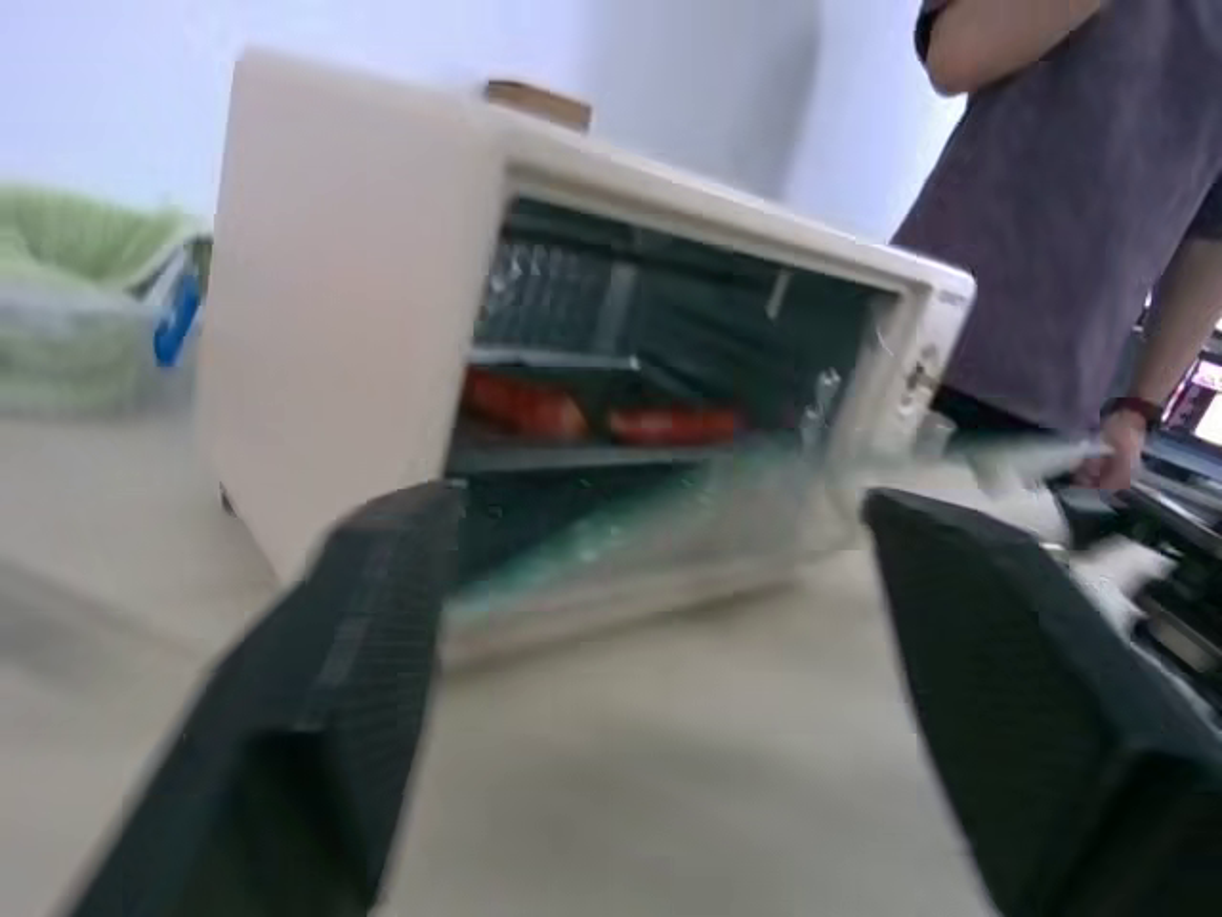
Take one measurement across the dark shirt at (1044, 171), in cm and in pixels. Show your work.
Actual size ≈ 31.2 cm
Opposite edges: (958, 124), (1178, 244)
Size in the image = √((1178 − 958)² + (244 − 124)²) = 251 px
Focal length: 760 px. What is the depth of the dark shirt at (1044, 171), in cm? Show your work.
Depth = focal length × actual size / size in the image = 760 × 31.2 / 251 = 94.5 cm
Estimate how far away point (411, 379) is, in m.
0.219
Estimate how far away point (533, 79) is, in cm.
78.7
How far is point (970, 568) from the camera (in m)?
0.077
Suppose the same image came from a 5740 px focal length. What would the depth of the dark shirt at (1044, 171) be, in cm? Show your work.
Depth = focal length × actual size / size in the image = 5740 × 31.2 / 251 = 713.5 cm
